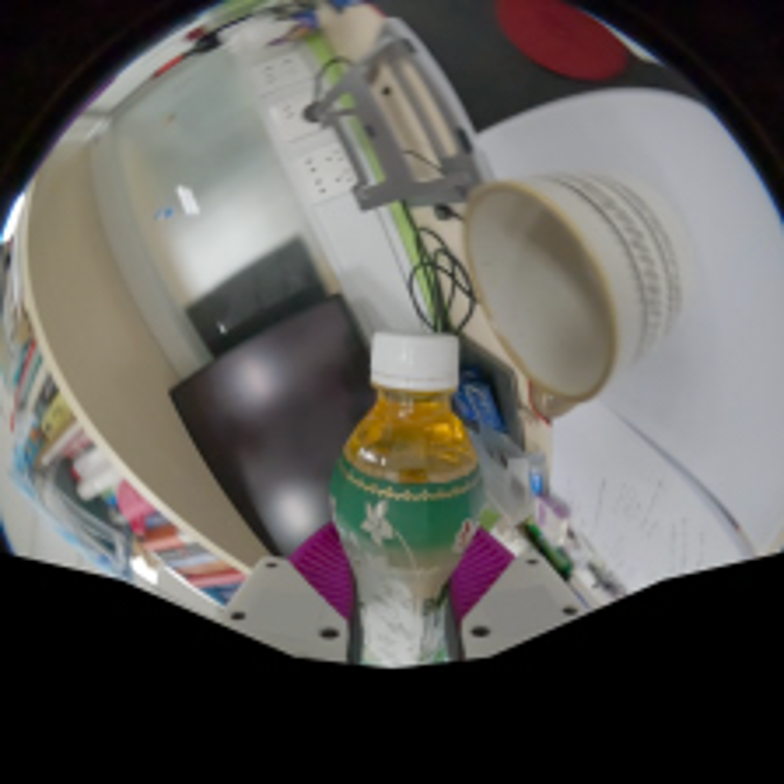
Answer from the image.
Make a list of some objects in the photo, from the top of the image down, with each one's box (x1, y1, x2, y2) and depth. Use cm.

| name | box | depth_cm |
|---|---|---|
| white ceramic mug | [466, 175, 693, 402] | 14.0 |
| black cable | [402, 203, 476, 332] | 39.5 |
| black monitor | [172, 298, 374, 556] | 42.7 |
| blue package | [462, 382, 508, 430] | 41.8 |
| book | [144, 522, 189, 553] | 39.2 |
| book | [158, 542, 220, 570] | 42.3 |
| book | [178, 560, 231, 578] | 46.5 |
| book | [189, 570, 245, 588] | 47.6 |
| book | [200, 584, 242, 606] | 52.2 |

